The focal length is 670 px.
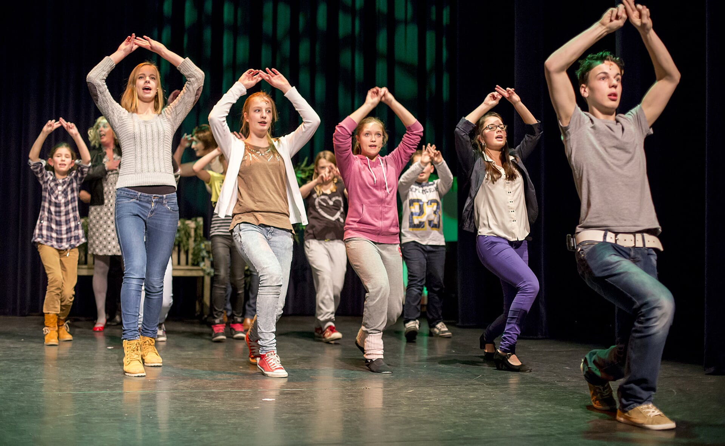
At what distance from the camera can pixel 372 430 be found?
8.19 ft

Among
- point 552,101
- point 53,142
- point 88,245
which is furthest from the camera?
point 53,142

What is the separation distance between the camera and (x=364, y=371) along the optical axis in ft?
12.7

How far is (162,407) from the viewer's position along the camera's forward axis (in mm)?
2832

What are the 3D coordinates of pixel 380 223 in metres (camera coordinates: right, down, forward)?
(0.11, 0.00, 4.01)

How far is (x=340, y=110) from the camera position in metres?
7.96

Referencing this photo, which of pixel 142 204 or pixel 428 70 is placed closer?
pixel 142 204

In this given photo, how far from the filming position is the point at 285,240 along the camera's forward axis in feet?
12.7

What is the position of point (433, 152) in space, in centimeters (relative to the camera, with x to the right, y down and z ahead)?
(48, -48, 451)

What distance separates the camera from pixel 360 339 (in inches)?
169

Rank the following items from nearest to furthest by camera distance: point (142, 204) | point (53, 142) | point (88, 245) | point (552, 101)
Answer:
point (552, 101) < point (142, 204) < point (88, 245) < point (53, 142)

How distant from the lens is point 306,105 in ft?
13.2

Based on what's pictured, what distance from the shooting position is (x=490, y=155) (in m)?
4.20

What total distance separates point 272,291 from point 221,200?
1.96 ft

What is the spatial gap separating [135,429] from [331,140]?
19.2ft

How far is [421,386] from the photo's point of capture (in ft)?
11.1

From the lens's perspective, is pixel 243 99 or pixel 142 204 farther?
pixel 243 99

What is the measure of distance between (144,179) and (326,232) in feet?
7.05

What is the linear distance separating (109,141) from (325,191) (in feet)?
6.32

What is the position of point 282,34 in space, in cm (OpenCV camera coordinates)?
(-95, -223, 793)

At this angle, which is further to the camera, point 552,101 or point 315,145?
point 315,145

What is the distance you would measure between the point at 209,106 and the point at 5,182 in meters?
2.40

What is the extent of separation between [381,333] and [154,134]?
5.71 ft
